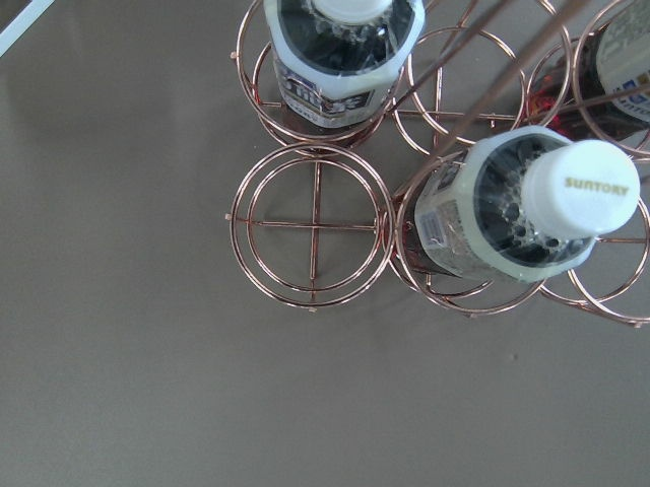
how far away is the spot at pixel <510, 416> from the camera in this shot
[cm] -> 36.0 centimetres
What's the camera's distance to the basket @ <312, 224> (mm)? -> 349 millimetres
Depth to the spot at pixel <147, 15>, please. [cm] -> 34.2 centimetres
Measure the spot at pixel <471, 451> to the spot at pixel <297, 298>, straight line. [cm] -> 17.8 centimetres
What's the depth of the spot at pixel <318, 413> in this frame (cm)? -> 35.8 centimetres
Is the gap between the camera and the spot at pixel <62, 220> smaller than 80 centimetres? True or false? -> True
